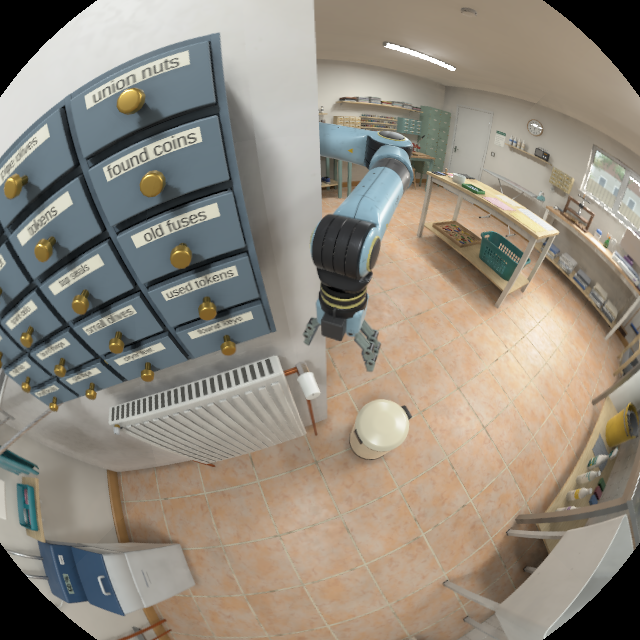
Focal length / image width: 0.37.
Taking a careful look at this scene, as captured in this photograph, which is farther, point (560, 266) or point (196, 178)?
point (560, 266)

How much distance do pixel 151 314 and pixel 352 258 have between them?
0.239 m

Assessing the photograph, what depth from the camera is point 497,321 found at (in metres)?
1.748

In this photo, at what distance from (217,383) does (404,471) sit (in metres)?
1.157

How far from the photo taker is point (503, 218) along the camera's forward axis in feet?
4.798

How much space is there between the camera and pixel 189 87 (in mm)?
94

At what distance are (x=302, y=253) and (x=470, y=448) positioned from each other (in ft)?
4.942

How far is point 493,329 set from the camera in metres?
1.693

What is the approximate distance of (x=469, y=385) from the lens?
139.2 cm

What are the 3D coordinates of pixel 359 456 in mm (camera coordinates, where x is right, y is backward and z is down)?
(220, -1145, 760)

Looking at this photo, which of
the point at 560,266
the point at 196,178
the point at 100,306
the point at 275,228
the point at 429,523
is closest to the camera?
the point at 196,178

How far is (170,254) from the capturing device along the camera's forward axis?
17.5 cm

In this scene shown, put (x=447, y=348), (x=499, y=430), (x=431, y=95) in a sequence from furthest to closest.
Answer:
(x=431, y=95)
(x=447, y=348)
(x=499, y=430)

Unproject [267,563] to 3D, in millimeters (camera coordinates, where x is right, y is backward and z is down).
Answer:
(-280, -744, 1298)

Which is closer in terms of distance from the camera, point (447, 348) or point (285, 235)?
point (285, 235)

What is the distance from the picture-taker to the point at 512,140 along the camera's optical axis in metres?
2.129

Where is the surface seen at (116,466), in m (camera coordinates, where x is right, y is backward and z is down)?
(-1.317, -0.895, 0.948)

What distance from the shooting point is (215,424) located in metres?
0.628

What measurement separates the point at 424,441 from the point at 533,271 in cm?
219.0

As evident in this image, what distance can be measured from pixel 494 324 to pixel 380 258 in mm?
1327

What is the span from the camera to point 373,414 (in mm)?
963

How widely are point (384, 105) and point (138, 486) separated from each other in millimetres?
5495

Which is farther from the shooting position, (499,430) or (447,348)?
(447,348)
